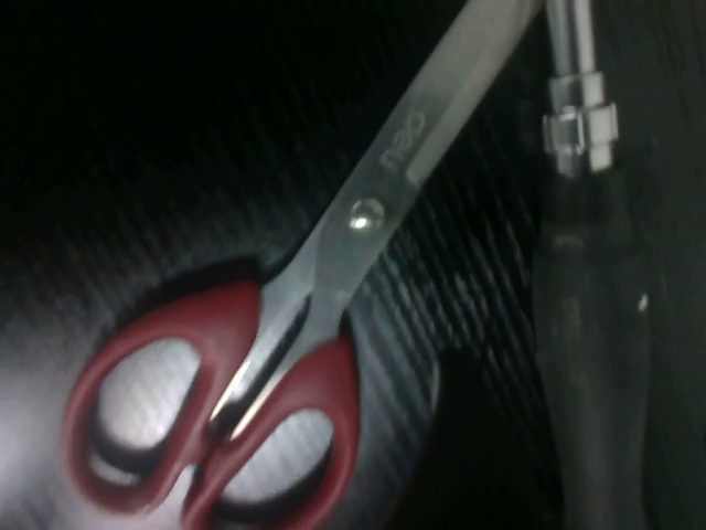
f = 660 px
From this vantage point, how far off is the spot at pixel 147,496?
14.9 centimeters
